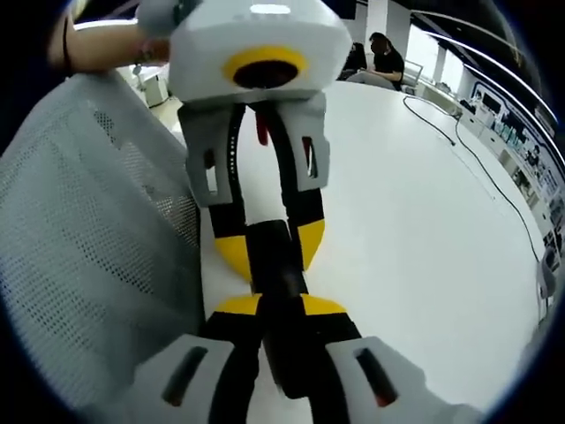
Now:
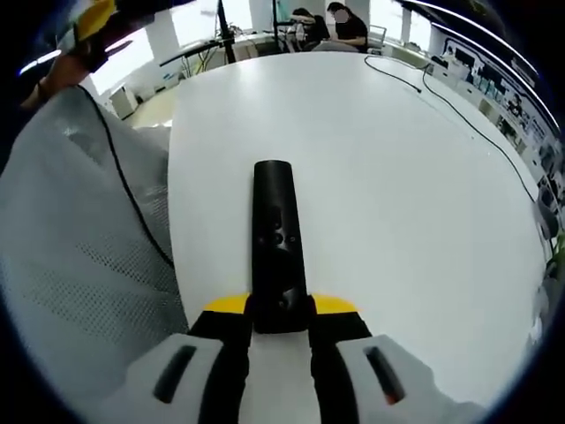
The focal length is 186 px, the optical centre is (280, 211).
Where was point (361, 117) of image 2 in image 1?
[404, 172]
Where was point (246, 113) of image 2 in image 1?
hidden
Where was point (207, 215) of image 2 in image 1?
hidden
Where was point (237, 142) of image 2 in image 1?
hidden
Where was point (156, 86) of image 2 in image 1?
hidden
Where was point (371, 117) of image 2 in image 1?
[412, 172]
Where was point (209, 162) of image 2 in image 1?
[251, 193]
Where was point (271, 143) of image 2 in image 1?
hidden
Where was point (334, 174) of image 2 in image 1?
[378, 234]
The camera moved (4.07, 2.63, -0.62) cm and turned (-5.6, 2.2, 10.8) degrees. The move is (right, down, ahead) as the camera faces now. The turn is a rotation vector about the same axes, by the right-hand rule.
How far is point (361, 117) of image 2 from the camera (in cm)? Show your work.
In image 1: (404, 172)
Lens distortion: too large to triangulate
Depth ≈ 24.0 cm
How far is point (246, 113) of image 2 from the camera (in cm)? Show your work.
In image 1: hidden, so can't triangulate
Depth ≈ 26.5 cm
